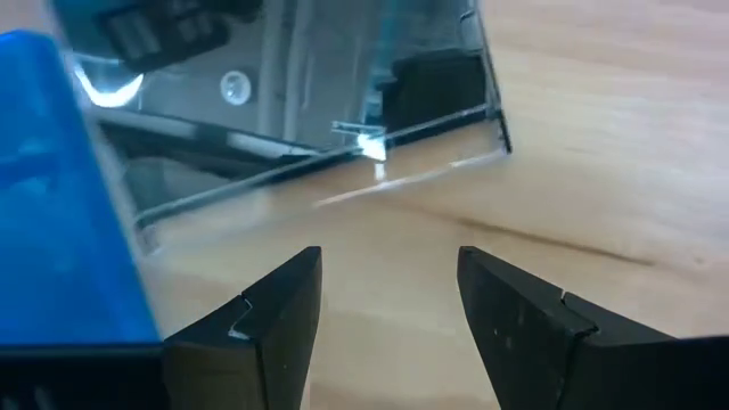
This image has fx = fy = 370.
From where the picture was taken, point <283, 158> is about 11.8 centimetres away.
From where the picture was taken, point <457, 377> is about 12.8 centimetres away.
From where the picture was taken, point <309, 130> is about 11.5 centimetres away.
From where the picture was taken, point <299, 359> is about 7.9 centimetres away.
